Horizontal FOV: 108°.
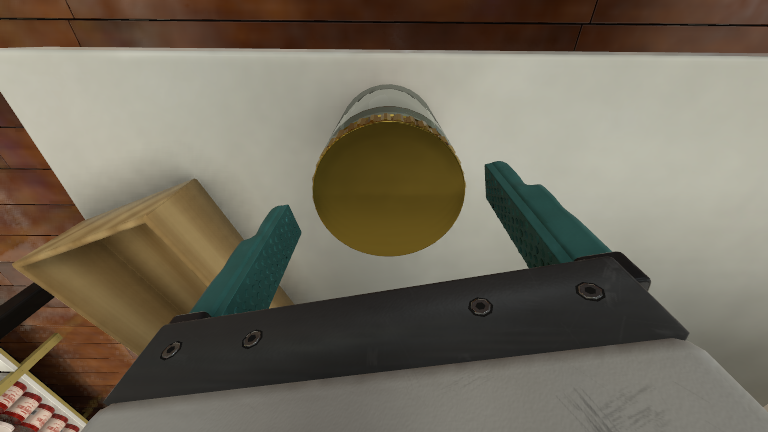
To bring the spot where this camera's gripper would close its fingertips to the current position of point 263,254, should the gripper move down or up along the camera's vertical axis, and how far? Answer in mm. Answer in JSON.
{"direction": "down", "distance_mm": 25}

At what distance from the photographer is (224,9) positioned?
660mm

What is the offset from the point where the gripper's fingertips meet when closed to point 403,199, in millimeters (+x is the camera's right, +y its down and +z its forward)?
(9, -1, 0)

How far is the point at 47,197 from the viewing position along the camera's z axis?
3.053 ft

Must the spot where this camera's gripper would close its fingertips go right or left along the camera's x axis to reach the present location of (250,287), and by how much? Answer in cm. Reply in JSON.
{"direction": "left", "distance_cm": 5.2}

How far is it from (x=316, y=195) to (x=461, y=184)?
3.03 inches

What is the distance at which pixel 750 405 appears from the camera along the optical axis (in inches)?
1.41

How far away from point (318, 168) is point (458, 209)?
0.08 meters

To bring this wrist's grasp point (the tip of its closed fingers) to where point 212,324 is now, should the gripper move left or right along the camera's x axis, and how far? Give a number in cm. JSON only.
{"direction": "left", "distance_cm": 4.4}

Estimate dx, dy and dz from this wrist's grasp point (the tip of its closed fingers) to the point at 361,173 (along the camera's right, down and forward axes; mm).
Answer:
(-13, -14, -7)

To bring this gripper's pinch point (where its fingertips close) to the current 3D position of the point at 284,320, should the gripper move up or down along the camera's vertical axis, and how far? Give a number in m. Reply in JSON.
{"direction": "down", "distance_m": 0.033}

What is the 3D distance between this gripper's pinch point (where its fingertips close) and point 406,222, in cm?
1.9

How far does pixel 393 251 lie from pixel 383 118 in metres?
0.08

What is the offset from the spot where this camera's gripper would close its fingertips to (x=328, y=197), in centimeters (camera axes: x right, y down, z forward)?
(-3.1, -0.2, 0.0)

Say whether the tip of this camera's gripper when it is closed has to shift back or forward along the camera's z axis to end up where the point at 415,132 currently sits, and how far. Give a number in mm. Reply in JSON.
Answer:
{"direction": "back", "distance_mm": 19}

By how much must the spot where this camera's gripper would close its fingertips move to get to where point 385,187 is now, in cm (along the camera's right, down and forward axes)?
(0.0, -0.7, -0.3)

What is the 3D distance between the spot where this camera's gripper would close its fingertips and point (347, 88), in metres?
0.13

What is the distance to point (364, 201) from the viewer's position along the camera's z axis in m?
0.15

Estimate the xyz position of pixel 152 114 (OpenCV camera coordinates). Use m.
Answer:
(-0.199, -0.087, 0.244)

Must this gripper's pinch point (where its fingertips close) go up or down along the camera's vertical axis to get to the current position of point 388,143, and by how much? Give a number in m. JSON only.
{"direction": "up", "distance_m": 0.027}
